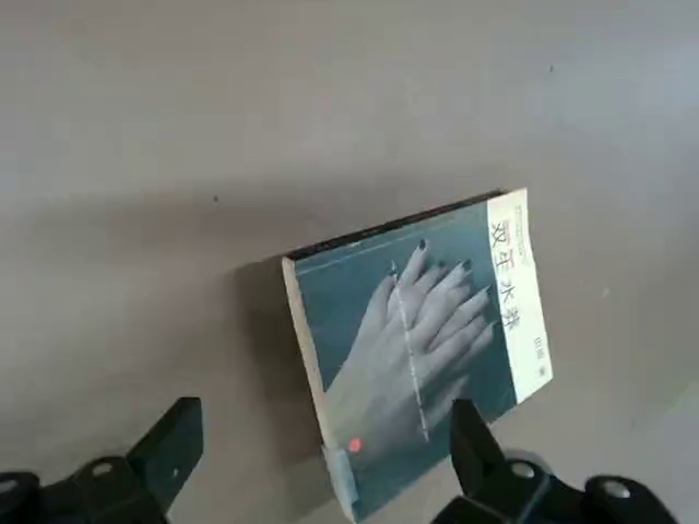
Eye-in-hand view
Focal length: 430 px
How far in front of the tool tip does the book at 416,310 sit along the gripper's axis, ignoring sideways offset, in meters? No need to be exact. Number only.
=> 0.12
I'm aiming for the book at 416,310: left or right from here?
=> right
